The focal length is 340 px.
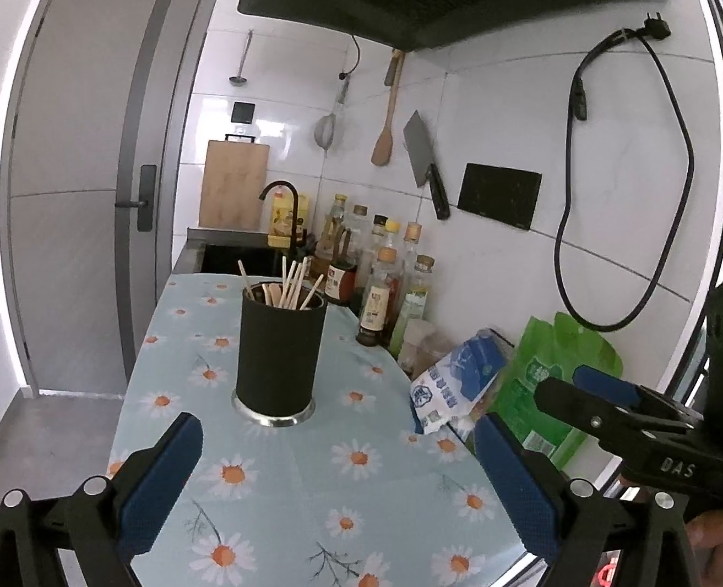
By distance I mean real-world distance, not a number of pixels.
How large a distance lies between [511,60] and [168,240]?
1.348 meters

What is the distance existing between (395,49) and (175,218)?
41.07 inches

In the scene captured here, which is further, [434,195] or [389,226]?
[389,226]

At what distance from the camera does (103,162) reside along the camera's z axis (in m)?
1.026

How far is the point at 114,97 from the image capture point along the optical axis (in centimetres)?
93.7

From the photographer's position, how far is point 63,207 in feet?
3.281

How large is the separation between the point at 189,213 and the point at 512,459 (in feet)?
4.694

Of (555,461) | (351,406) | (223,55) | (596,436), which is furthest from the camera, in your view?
(223,55)

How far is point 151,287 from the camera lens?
129.4 cm

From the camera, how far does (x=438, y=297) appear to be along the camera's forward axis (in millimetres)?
647

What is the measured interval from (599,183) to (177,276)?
0.957 metres

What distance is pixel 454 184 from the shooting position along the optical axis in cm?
61.7

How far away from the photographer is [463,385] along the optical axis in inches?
18.79

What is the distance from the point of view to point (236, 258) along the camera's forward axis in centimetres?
129.8

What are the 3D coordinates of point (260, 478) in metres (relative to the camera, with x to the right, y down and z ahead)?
(-0.110, 0.202, 0.323)

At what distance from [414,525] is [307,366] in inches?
9.11

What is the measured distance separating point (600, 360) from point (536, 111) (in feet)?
1.238

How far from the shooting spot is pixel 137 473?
65 millimetres

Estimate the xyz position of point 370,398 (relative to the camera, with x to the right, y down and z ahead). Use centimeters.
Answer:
(1.6, 16.5, 52.2)

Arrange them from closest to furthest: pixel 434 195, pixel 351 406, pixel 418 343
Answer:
pixel 351 406, pixel 418 343, pixel 434 195

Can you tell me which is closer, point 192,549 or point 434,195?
point 192,549

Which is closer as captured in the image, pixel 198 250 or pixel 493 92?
pixel 493 92

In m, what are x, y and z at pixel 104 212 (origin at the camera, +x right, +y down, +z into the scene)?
(-1.059, -0.368, 1.099)
